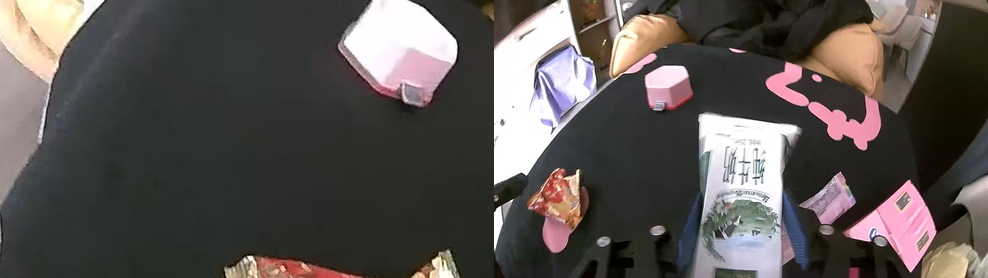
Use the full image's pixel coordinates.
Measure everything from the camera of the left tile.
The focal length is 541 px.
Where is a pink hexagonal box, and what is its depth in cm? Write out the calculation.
Position in the image: (398, 45)
Edge pixels: (360, 16), (441, 84)
Size in pixels = sqrt((441 - 360)^2 + (84 - 16)^2) = 106 px
Real size ≈ 6.0 cm
Depth = focal length * real size / size in pixels = 541 * 6.0 / 106 = 30.6 cm
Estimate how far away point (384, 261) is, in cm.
21.6
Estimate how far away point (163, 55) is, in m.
0.224
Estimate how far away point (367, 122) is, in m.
0.271
